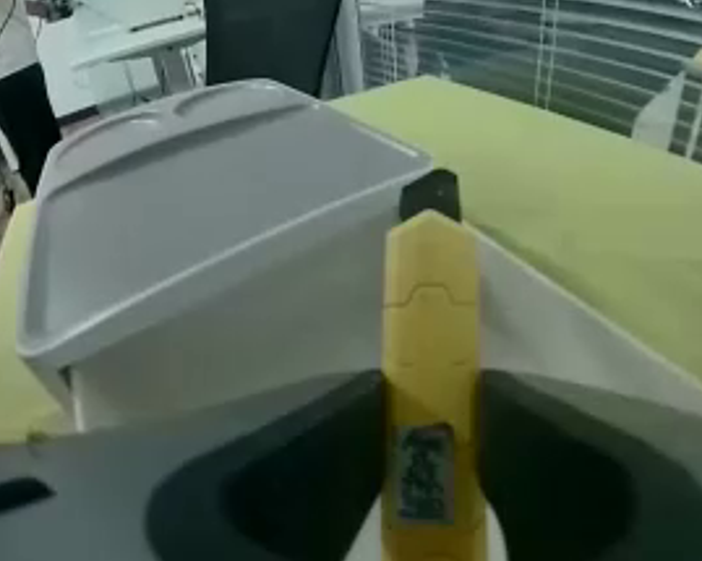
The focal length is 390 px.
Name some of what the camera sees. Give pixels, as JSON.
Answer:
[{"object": "utility knife", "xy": [434, 301]}]

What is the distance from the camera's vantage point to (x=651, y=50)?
0.261 metres

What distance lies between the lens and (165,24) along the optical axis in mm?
1178

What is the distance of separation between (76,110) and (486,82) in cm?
313.9

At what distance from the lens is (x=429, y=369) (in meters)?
0.106

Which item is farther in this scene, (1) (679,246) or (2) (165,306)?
(1) (679,246)

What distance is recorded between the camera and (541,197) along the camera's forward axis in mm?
271

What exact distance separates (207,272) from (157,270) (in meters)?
0.031

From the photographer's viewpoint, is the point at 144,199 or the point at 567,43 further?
the point at 567,43

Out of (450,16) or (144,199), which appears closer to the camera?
(144,199)

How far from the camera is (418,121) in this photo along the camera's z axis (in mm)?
404

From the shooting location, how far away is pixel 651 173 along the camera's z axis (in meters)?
0.266

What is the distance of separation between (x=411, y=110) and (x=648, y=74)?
26.9 centimetres

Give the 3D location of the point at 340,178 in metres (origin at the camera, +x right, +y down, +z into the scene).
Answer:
(-0.006, -0.046, 0.176)

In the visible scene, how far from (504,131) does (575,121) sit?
0.088m

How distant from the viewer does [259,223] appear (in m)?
0.162

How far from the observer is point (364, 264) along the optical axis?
0.164 meters

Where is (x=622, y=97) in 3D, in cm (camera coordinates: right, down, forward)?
(28.2, -18.1, 31.6)
